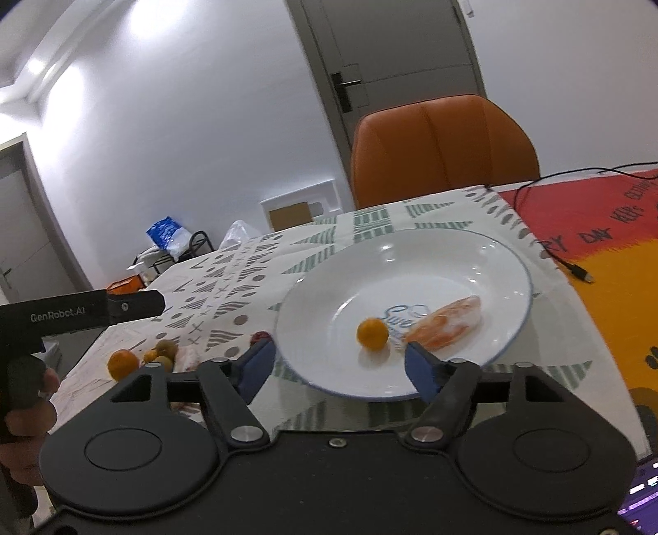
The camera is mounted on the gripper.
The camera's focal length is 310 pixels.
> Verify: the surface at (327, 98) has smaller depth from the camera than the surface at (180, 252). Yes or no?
Yes.
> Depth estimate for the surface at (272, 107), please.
1.51 meters.
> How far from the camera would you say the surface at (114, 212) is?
1.91 meters.
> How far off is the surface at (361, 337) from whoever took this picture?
0.23 meters.
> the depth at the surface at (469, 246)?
0.27 meters.
